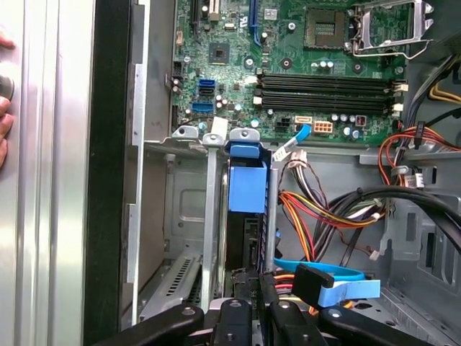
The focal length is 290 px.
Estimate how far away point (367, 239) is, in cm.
31.6
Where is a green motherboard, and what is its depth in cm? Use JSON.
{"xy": [281, 47], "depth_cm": 30.1}
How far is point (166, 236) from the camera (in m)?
0.322
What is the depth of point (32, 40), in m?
0.324
